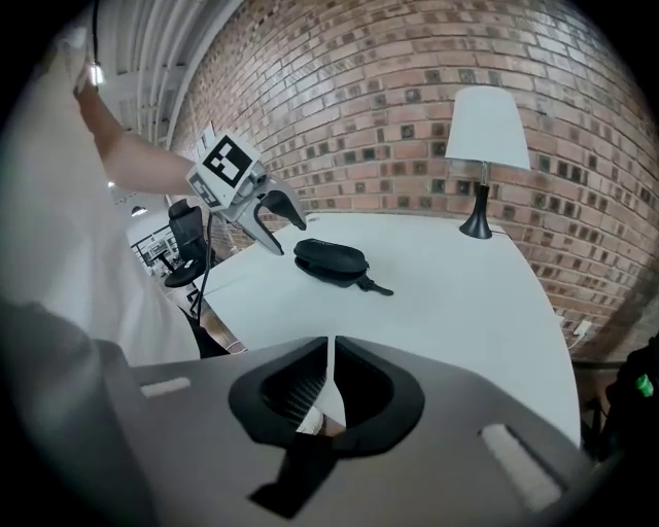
Question: Looking at this photo, is the spot at pixel 296,336 or the spot at pixel 430,234 farther from where the picture was taken?
Answer: spot at pixel 430,234

Question: Locate the case and estimate the distance from the camera (centimeters).
Answer: 332,260, 25.1 centimeters

